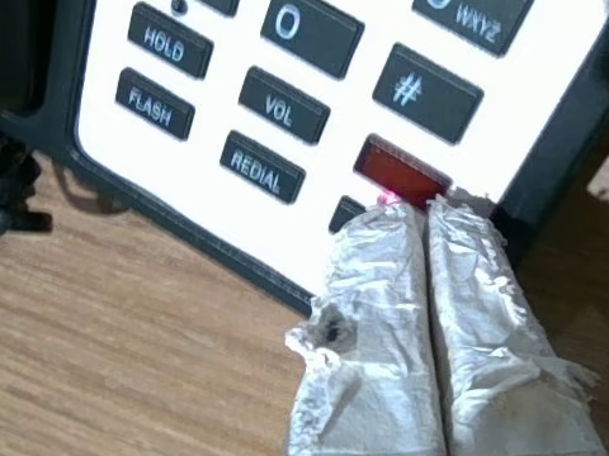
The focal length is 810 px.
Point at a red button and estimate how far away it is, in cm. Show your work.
Pixel: (387, 166)
Endpoints: (362, 151), (437, 196)
Apparent size = √((437 − 362)² + (196 − 151)²) = 87 px
Actual size ≈ 1.4 cm
Depth = focal length × actual size / apparent size = 810 × 1.4 / 87 = 13.0 cm
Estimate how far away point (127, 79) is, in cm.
13.8
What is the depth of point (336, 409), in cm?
8.8
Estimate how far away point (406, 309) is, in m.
0.100
